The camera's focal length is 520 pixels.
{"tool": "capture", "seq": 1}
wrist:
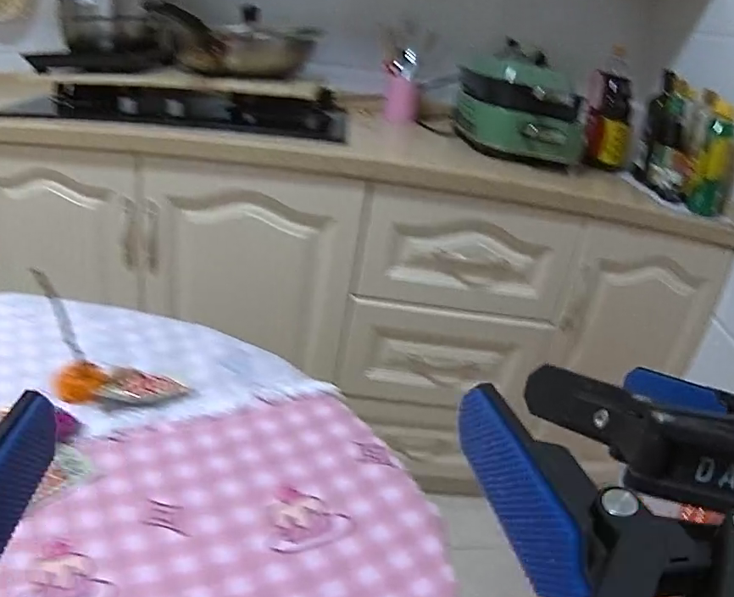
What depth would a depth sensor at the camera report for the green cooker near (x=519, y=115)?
926 mm
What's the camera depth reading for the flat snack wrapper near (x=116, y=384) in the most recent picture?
367 mm
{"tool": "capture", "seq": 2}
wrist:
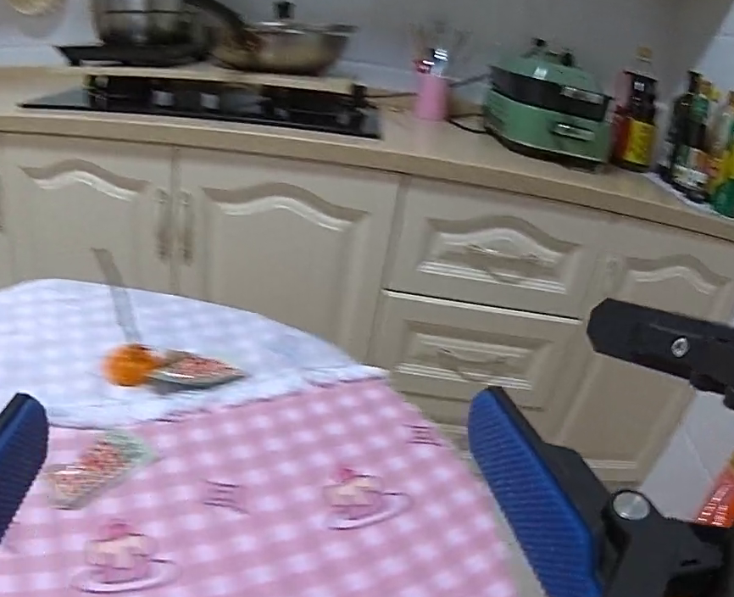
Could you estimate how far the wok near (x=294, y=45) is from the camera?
945 mm
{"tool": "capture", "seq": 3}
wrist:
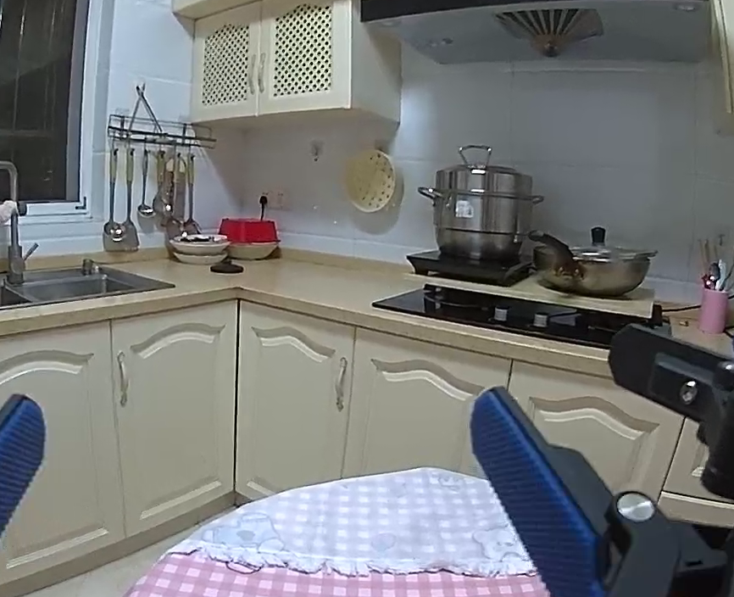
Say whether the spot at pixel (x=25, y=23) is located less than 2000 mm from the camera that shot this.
yes
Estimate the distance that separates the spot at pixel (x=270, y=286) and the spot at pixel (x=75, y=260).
680 mm
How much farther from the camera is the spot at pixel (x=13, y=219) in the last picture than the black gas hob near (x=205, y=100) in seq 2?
320 mm
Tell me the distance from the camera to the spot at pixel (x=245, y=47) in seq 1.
907 mm
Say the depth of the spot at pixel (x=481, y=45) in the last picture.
1438 mm
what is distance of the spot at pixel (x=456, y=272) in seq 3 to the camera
1302 mm
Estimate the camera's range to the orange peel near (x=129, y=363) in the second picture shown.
377 mm
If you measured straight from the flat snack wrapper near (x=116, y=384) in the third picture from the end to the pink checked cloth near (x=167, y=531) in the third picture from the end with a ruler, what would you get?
136 mm
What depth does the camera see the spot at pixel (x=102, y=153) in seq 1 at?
821 mm
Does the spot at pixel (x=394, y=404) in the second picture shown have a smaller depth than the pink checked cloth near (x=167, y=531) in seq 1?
no
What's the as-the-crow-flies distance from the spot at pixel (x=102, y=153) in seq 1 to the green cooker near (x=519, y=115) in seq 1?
781 mm
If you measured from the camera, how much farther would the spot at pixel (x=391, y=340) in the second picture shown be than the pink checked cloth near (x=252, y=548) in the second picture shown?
748 mm
